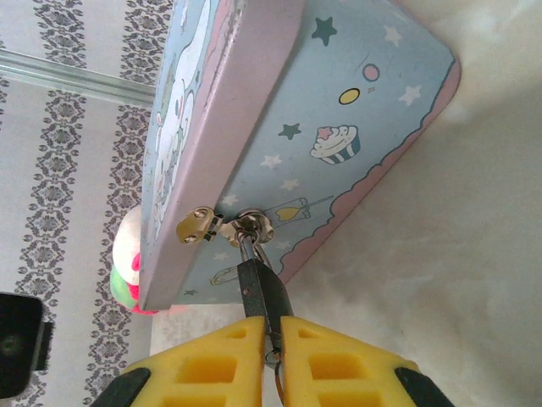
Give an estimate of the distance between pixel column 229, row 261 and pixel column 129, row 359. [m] 0.633 meters
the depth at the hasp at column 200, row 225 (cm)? 12.5 centimeters
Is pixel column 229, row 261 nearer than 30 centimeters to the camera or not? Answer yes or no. yes
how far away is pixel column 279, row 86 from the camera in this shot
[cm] 8.7 centimeters
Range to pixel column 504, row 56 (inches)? 3.6 inches
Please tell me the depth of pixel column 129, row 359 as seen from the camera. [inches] 26.1 inches
